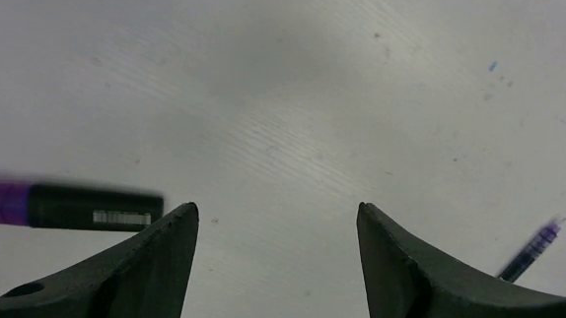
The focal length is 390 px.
left/right distance from the fingertips to the purple pen @ (544, 238)
Reply in plain English.
Seen from the wrist camera, the purple pen @ (544, 238) is offset from the fingertips by 19.6 cm to the right.
Robot, how far forward along the gripper's pointing direction is the purple pen @ (544, 238) from your fingertips? Reply in plain English.
Along the tool axis, the purple pen @ (544, 238) sits beyond the tool tip by 6.3 cm.
